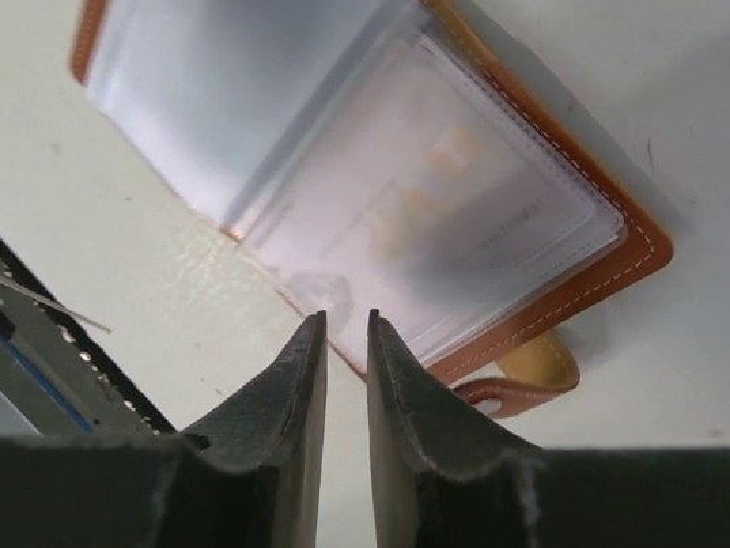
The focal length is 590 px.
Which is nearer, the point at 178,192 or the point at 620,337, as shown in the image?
the point at 620,337

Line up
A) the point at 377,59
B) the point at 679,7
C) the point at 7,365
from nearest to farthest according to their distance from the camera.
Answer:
the point at 679,7 < the point at 377,59 < the point at 7,365

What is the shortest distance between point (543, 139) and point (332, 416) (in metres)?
0.139

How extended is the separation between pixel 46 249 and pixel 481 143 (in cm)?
21.5

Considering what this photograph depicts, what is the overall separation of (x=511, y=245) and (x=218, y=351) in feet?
0.464

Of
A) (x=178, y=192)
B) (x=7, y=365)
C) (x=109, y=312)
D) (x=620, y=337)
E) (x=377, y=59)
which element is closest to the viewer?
(x=377, y=59)

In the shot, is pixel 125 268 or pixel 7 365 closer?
pixel 125 268

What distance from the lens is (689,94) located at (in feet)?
0.375

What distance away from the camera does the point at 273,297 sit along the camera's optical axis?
8.04 inches

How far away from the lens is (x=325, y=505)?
26.0cm

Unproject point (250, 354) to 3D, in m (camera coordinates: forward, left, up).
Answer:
(0.228, 0.045, -0.031)

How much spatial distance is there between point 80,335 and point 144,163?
0.426 ft

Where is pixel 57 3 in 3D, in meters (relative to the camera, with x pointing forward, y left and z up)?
(0.178, 0.097, 0.085)

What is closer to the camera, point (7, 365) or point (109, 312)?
point (109, 312)

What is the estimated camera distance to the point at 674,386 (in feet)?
0.491

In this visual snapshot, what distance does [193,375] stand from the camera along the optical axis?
257 mm

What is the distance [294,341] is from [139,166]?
0.115 metres

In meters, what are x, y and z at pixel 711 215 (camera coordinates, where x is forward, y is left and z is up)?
(0.124, -0.073, 0.012)

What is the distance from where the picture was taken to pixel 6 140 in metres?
0.231

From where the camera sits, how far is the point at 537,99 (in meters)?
0.127

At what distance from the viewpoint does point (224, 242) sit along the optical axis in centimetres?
20.1

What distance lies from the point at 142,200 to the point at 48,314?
12.3 cm

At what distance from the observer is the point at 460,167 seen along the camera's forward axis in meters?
0.134
